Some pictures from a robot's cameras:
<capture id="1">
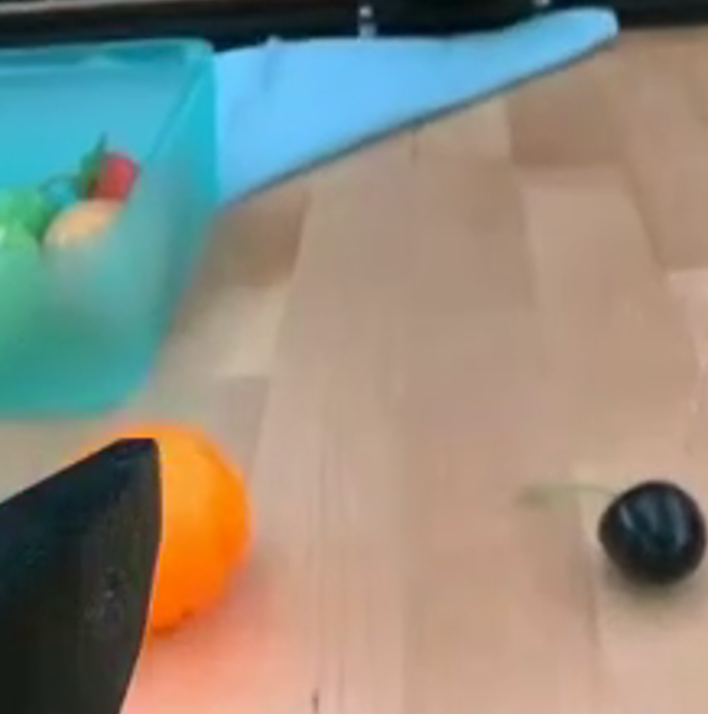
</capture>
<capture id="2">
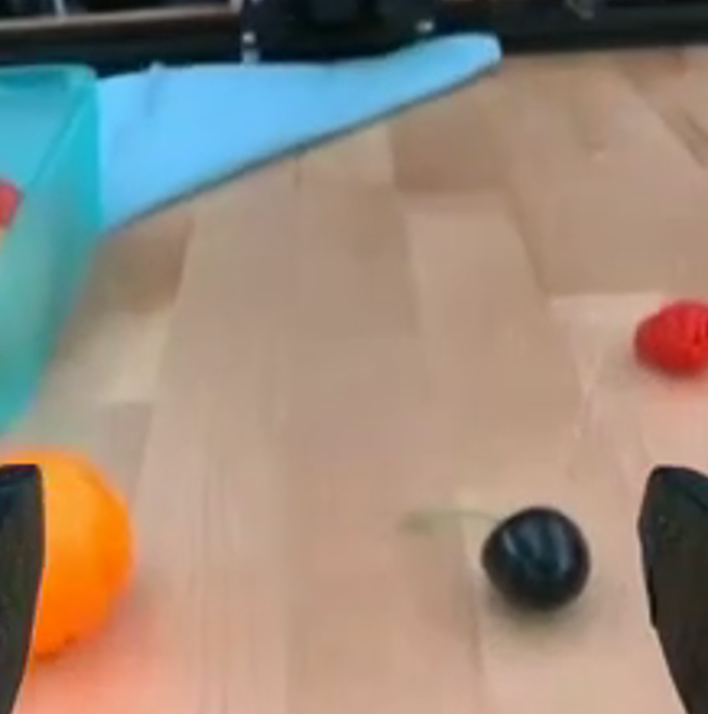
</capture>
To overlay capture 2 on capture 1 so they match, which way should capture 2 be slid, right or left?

Right.

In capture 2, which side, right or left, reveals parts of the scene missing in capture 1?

Right.

